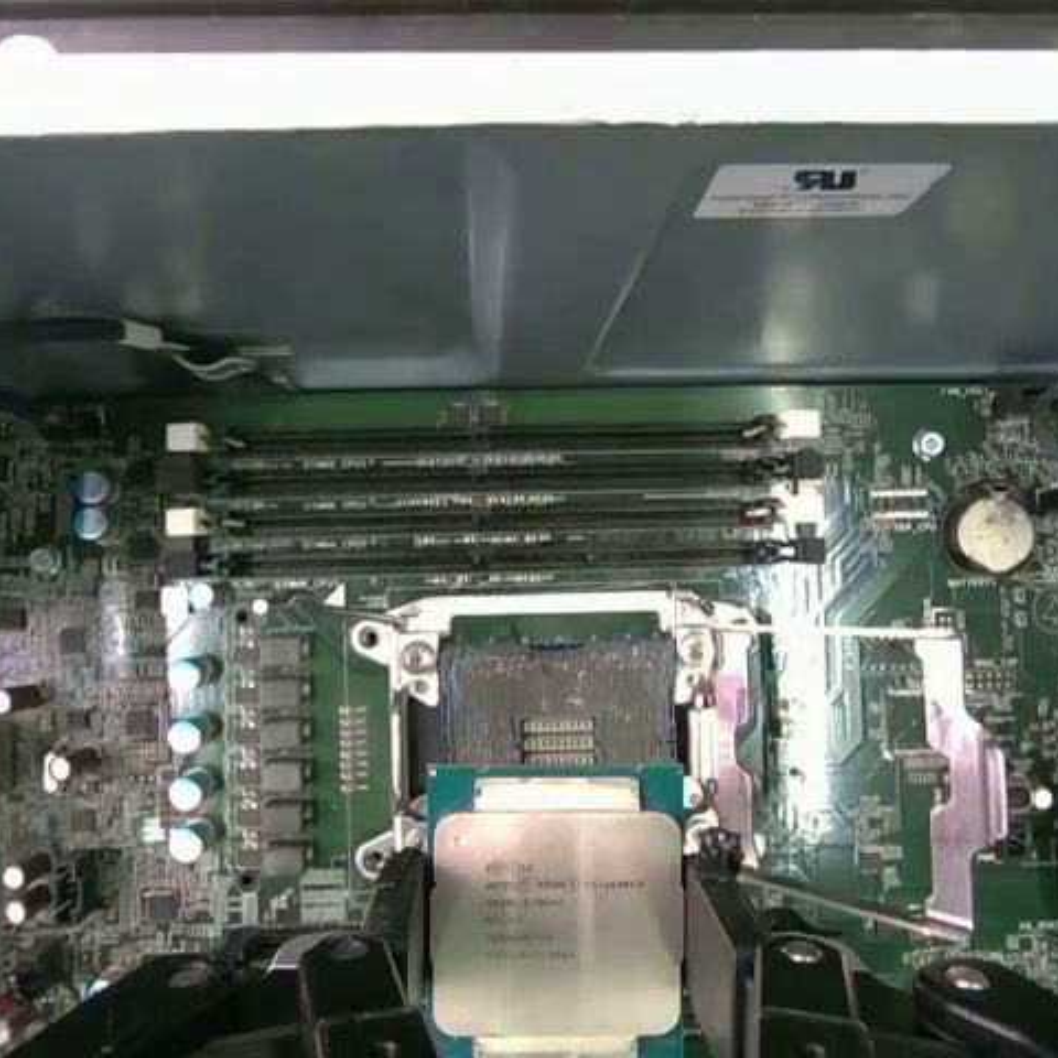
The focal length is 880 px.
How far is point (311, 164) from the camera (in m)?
0.11
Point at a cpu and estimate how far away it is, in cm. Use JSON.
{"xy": [556, 900], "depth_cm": 14.9}
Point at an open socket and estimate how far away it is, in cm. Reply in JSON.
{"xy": [538, 673], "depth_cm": 22.1}
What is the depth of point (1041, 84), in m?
0.08
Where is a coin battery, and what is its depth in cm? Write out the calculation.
Position in the image: (990, 532)
Edge pixels: (940, 529), (1034, 529)
Apparent size = 1034 - 940 = 94 px
Real size ≈ 2.4 cm
Depth = focal length × real size / apparent size = 880 × 2.4 / 94 = 22.5 cm
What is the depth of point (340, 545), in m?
0.22
